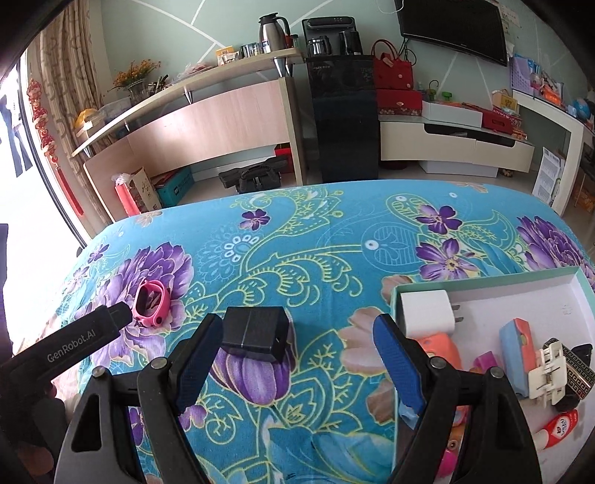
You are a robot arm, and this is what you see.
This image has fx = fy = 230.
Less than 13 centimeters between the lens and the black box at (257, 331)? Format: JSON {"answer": false}
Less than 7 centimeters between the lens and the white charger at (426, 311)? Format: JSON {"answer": false}
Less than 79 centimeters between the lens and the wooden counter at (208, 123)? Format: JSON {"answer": false}
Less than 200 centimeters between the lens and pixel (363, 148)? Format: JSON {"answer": true}
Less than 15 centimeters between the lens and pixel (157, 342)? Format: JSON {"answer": false}
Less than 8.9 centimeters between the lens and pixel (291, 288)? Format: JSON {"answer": false}
